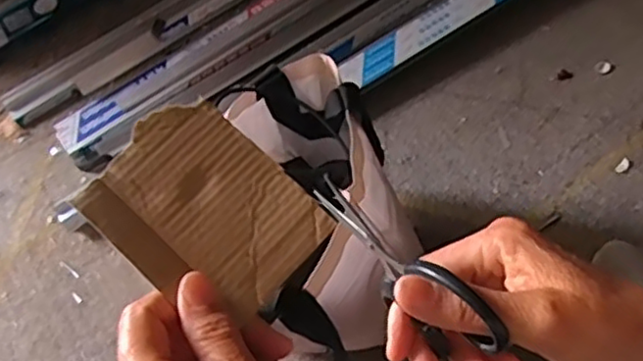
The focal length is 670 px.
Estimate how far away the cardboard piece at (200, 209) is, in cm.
31.8
